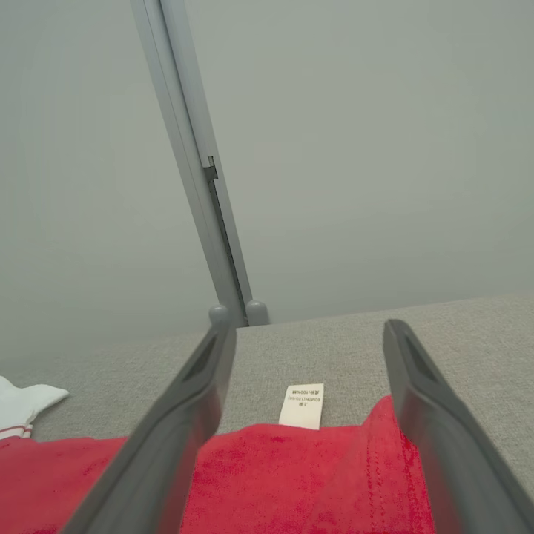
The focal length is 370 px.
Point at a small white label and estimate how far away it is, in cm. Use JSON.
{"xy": [302, 406], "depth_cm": 23.1}
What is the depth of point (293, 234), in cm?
61.3
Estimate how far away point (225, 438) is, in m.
0.217
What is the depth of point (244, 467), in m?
0.201
